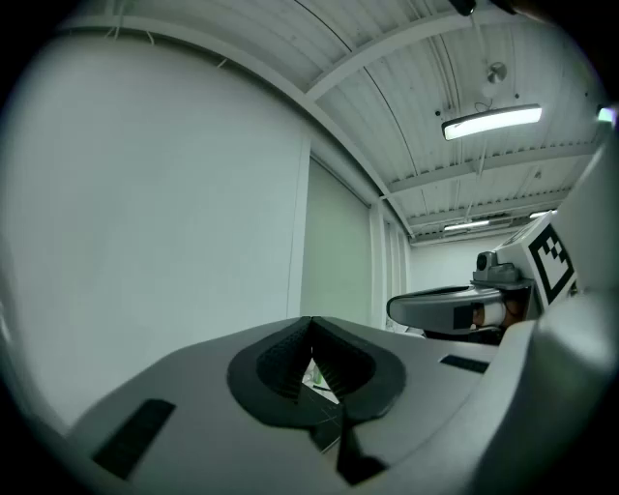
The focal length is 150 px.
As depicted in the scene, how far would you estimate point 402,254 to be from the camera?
132.94 inches

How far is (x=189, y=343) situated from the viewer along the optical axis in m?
0.438

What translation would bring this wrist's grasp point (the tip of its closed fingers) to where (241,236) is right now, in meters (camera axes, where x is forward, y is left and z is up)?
(0.578, 0.353, 0.107)

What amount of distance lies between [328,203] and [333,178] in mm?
432

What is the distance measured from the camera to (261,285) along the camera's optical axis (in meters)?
0.729

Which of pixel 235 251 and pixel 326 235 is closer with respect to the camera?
pixel 235 251

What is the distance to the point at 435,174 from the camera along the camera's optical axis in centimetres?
175.8

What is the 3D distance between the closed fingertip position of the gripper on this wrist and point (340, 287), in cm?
149.9

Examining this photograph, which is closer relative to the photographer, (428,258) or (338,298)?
(338,298)

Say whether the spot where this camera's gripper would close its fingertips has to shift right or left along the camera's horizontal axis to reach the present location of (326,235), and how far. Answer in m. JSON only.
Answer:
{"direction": "right", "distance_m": 0.154}

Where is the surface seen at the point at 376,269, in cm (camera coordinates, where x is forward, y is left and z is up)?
(214.9, -103.5, -34.6)

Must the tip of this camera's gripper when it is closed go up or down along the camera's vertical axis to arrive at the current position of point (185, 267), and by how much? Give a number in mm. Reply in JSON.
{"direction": "down", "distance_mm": 30}

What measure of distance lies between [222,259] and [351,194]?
1.921 m

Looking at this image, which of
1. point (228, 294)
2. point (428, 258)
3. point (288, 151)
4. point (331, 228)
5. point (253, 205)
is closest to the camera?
point (228, 294)

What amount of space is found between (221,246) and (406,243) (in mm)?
4573

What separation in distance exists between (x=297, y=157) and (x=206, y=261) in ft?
3.204

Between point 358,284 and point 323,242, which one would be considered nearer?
point 323,242

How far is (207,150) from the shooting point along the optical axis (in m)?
0.581

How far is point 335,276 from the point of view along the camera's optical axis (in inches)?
57.99

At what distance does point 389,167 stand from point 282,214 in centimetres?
203.2

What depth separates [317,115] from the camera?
43.69 inches

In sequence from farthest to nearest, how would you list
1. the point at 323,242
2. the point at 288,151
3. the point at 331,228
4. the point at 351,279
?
the point at 351,279 → the point at 331,228 → the point at 323,242 → the point at 288,151

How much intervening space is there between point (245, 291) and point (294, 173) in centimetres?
85.2

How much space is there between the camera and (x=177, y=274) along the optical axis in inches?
18.33

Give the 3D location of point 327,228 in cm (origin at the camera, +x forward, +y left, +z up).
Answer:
(148.7, -17.5, 19.1)

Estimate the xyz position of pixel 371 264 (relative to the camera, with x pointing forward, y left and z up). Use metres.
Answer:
(2.183, -0.966, -0.272)

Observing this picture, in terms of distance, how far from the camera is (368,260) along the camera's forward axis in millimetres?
2098
